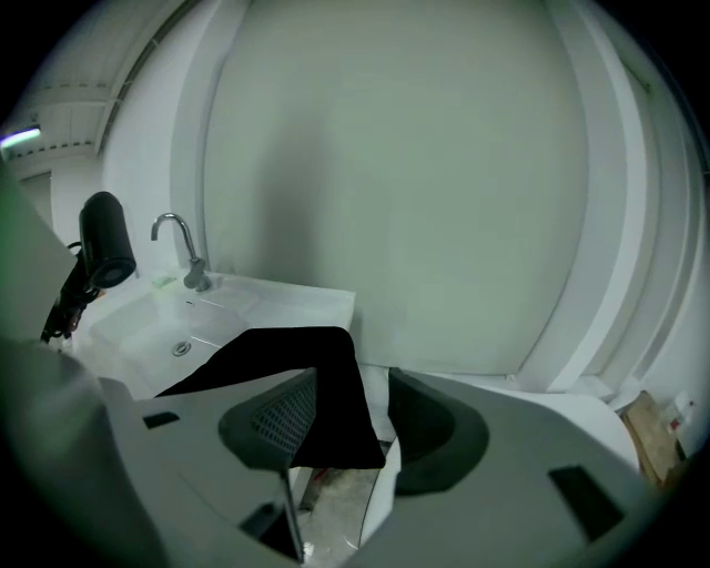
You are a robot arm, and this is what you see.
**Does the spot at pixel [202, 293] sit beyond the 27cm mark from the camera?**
yes

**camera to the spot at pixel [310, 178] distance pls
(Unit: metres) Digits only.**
0.43

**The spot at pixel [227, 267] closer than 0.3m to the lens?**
no

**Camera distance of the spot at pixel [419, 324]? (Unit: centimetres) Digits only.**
53

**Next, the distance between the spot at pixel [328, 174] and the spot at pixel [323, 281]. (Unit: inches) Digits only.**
13

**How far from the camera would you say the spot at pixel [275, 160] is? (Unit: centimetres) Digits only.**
43

